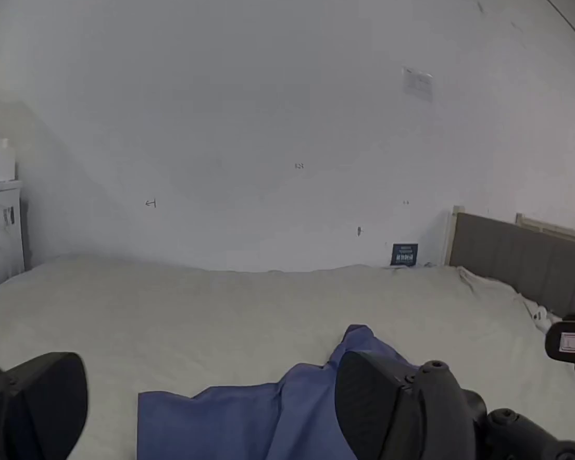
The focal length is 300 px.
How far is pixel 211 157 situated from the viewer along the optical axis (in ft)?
3.96

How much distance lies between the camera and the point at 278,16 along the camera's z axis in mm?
1165

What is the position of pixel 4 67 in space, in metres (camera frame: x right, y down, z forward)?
(-1.324, -0.822, 0.818)

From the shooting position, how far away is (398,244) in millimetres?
1544

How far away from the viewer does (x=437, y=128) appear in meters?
1.50

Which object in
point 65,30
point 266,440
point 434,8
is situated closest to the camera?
point 266,440

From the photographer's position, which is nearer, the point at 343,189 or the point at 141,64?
the point at 141,64

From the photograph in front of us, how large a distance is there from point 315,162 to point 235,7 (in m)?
0.82

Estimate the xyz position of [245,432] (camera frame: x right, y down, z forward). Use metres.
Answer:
(-0.049, 0.329, 0.409)

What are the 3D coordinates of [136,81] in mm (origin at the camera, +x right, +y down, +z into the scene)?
(-621, -652, 1050)

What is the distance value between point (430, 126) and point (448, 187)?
0.35 m

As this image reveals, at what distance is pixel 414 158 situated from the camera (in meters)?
1.49

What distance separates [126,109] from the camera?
106.3 centimetres

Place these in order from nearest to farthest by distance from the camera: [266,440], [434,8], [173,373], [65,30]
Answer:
[266,440] → [173,373] → [65,30] → [434,8]

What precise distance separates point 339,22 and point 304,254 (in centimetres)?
117.0

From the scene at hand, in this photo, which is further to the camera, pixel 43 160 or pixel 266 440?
pixel 43 160

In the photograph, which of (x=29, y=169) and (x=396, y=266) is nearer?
(x=29, y=169)

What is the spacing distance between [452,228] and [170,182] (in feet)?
4.93

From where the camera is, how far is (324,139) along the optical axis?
4.368 ft

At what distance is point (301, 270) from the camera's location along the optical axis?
55.58 inches

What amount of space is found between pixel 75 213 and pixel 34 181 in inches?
10.65

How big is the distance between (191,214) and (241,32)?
0.87m

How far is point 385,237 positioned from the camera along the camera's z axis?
4.962 feet
